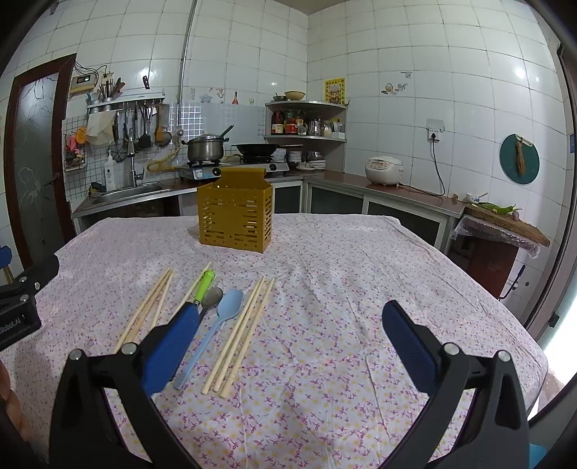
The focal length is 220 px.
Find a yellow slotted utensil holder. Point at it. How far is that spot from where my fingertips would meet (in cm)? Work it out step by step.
Where the fingertips would meet: at (291, 298), depth ≈ 12.9 cm
Yellow slotted utensil holder: at (236, 217), depth ≈ 44.5 cm
Forward = object depth - fingertip depth = 44.5 - 12.9 = 31.6 cm
Right of the fingertips ≈ -10.9 cm
Down from the fingertips ≈ -7.7 cm
Total distance = sqrt(forward^2 + right^2 + down^2) = sqrt(31.6^2 + (-10.9)^2 + (-7.7)^2) = 34.3 cm
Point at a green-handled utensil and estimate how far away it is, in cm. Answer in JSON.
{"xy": [204, 285], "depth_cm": 32.4}
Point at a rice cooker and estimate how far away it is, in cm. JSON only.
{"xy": [384, 170], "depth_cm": 133.3}
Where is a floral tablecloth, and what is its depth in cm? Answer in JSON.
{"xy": [361, 289], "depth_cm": 34.7}
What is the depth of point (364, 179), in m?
1.643
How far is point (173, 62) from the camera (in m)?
1.123
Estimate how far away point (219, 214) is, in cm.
44.9
